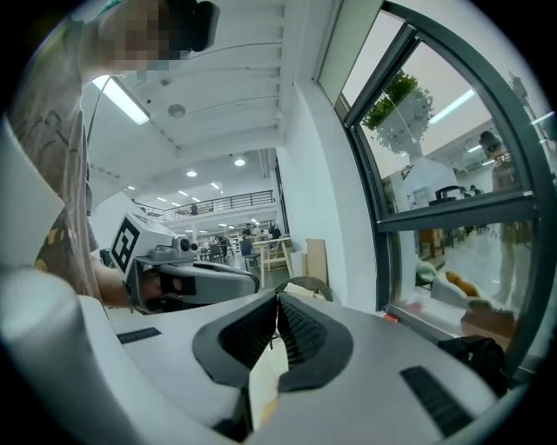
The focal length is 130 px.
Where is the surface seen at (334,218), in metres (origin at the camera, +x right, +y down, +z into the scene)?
(0.386, -0.052, 0.862)

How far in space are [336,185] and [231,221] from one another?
4004 mm

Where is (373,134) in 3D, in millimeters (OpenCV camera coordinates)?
(643, -622, 663)

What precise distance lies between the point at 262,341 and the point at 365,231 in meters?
0.940

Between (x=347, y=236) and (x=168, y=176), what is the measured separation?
5.616 m

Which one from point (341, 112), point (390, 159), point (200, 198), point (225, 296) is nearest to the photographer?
point (225, 296)

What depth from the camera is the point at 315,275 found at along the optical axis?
144.8 cm

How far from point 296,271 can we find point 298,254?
283 millimetres

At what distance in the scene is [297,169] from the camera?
1636 millimetres

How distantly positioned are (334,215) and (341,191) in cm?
16.6

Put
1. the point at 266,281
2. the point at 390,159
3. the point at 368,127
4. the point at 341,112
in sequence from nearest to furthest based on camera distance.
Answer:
the point at 390,159 < the point at 368,127 < the point at 341,112 < the point at 266,281

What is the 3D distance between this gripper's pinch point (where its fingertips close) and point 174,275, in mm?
102

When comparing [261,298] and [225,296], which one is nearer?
[261,298]

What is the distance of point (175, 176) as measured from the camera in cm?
380.7

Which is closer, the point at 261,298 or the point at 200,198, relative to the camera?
the point at 261,298

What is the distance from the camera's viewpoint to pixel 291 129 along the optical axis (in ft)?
5.127

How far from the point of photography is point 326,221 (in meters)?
1.007

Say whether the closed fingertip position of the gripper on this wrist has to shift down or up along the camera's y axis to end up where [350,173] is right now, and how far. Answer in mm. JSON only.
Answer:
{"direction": "up", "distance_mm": 427}

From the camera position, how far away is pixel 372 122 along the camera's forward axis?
635 millimetres

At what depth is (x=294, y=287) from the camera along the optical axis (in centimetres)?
112.2

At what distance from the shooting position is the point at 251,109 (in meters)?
1.501

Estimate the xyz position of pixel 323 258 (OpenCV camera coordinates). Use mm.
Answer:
(421, 307, 1182)

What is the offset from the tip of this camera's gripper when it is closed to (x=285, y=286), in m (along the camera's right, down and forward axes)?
(0.075, 0.513, 1.057)

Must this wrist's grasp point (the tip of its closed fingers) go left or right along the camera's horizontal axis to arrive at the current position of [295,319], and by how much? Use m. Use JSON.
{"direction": "right", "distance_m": 0.019}

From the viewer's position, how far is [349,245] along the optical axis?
790 millimetres

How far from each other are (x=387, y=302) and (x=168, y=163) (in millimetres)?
3544

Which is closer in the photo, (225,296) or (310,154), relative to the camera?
(225,296)
